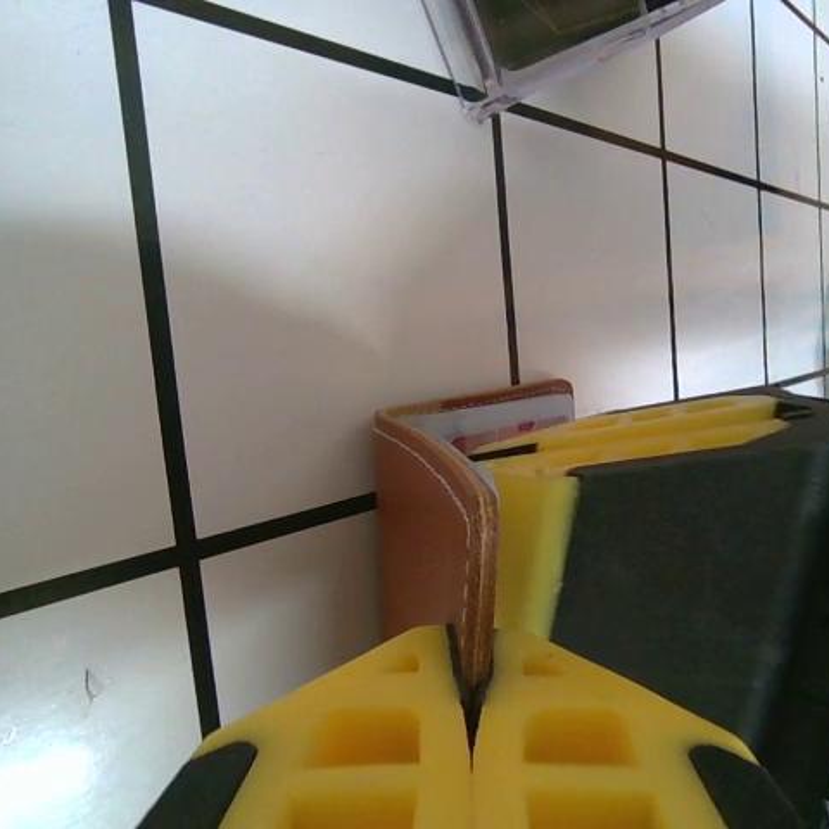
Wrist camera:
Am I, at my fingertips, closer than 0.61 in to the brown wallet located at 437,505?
nope

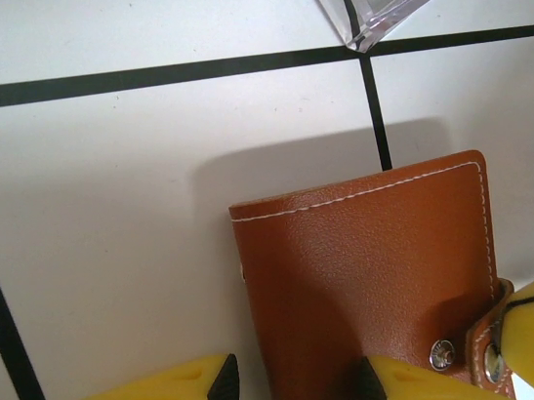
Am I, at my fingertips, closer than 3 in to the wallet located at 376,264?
yep

